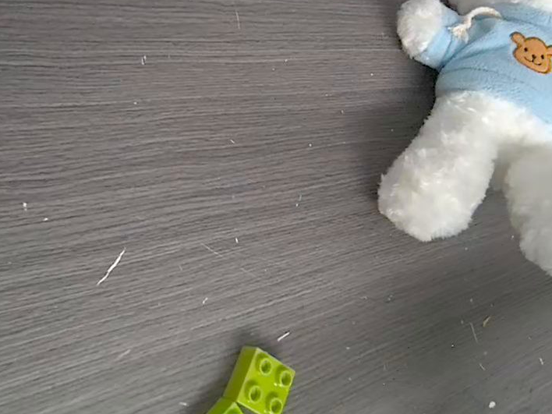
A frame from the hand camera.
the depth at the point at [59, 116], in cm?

29 centimeters

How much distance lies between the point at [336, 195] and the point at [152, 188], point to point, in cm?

15 centimeters

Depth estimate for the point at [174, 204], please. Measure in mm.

324 millimeters

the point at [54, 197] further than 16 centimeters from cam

Yep

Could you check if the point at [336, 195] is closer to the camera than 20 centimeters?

Nope

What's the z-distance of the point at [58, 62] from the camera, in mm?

300 millimeters

